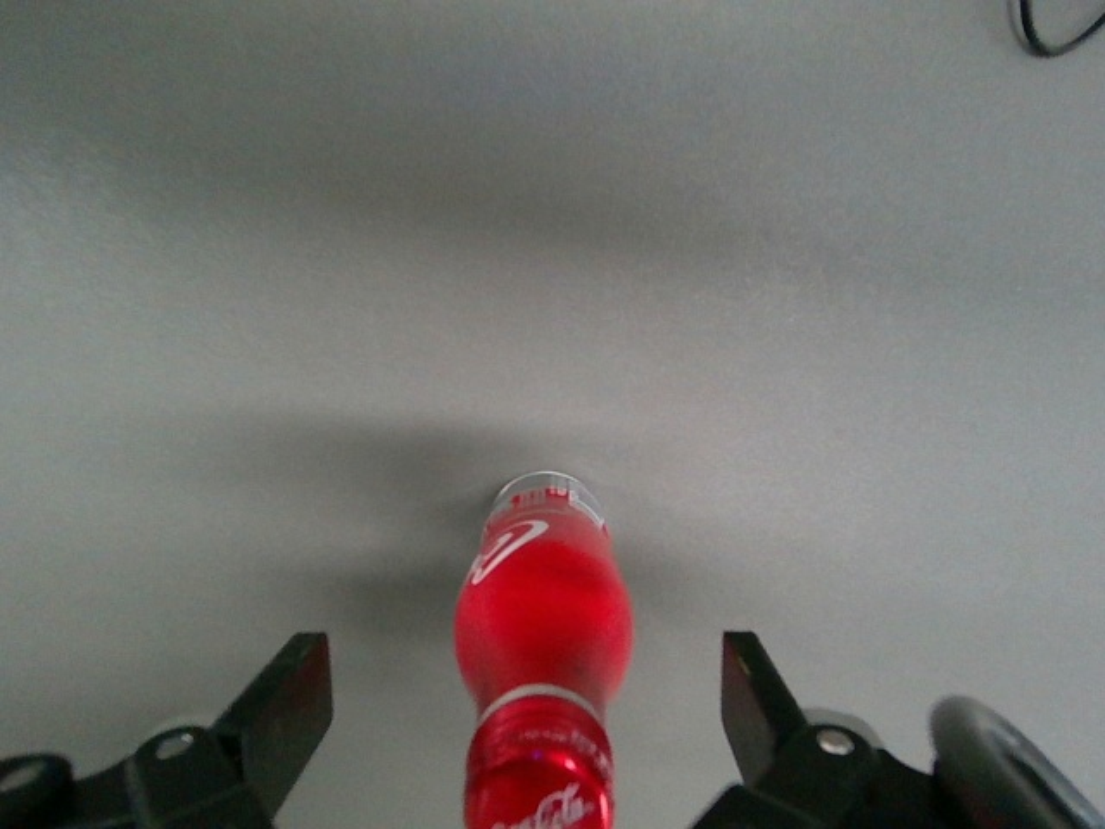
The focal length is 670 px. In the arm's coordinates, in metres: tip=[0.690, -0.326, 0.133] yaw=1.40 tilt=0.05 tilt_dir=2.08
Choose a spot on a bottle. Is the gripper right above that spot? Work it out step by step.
Bottle: pixel (539, 683)
Going straight down, the gripper lands at: (518, 644)
Gap right in the image ≈ 0.005 m
Gap up in the image ≈ 0.002 m
Image right, in the arm's axes = (cos(yaw), sin(yaw)) = (cos(1.40), sin(1.40)) = (0.170, 0.985)
Image up, in the arm's axes = (-sin(yaw), cos(yaw)) = (-0.985, 0.170)
Move = gap right × image right + gap up × image up = 0.005 × (0.170, 0.985) + 0.002 × (-0.985, 0.170) = (-0.001, 0.005) m
Goal = tip + move = (0.690, -0.326) + (-0.001, 0.005) = (0.689, -0.321) m
Distance to move = √((-0.001)² + 0.005²) = 0.005 m
Lined up (within 0.02 m)? 0.005 < 0.02, so yes
